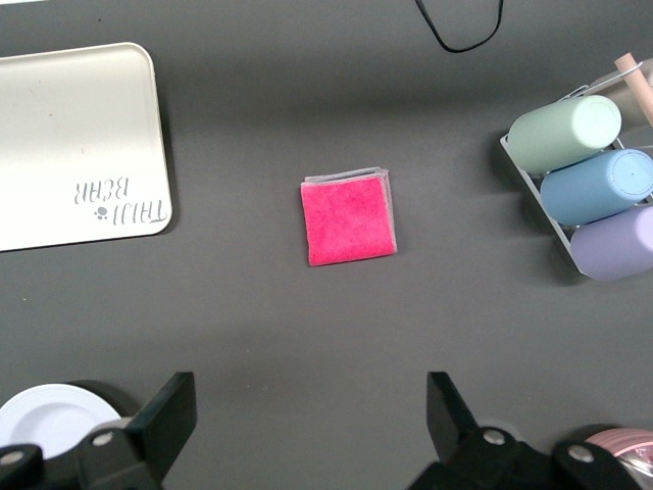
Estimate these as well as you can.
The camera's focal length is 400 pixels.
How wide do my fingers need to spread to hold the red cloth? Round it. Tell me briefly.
0.12 m
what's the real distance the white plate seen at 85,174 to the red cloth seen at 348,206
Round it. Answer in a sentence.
It's about 0.38 m.
